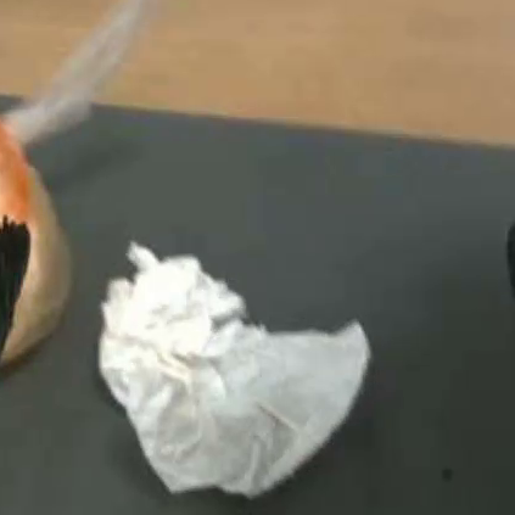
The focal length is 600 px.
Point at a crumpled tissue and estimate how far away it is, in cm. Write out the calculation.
Location: (228, 388)
Edge pixels: (98, 341), (332, 434)
Span in pixels = √((332 − 98)² + (434 − 341)²) = 252 px
Physical span ≈ 8.6 cm
Distance from the camera = focal length × physical span ÷ span in pixels = 600 × 8.6 ÷ 252 = 20.5 cm
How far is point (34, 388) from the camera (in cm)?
22.3
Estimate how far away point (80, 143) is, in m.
0.32
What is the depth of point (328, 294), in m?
0.26
